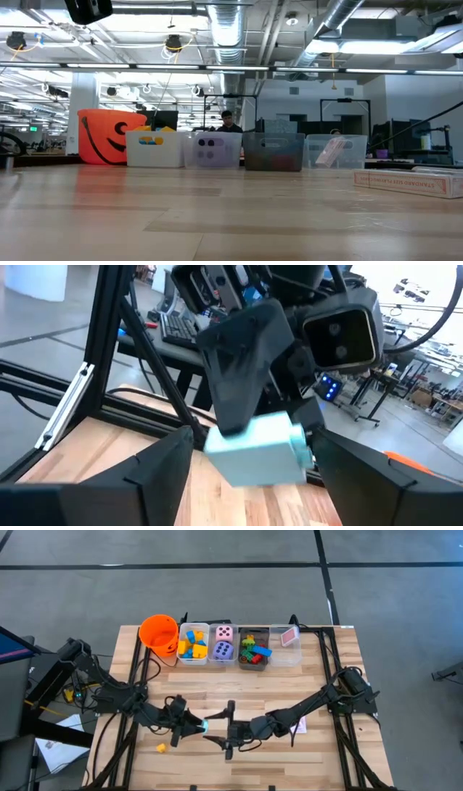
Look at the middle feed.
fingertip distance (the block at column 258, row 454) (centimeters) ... 1.1
